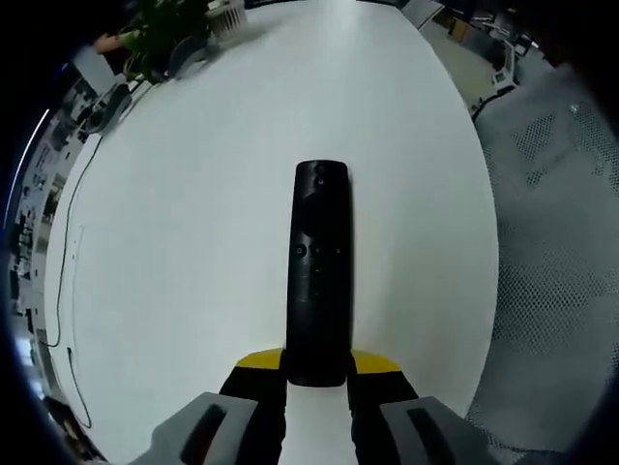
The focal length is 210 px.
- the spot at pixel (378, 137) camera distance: 0.155 m.
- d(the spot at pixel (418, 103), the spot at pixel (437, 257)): 0.175 m.
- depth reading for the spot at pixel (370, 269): 0.132 m.
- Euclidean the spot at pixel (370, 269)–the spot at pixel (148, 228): 0.209 m.
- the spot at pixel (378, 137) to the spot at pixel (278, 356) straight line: 0.181 m.
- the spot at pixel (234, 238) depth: 0.142 m.
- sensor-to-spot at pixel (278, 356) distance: 0.094 m.
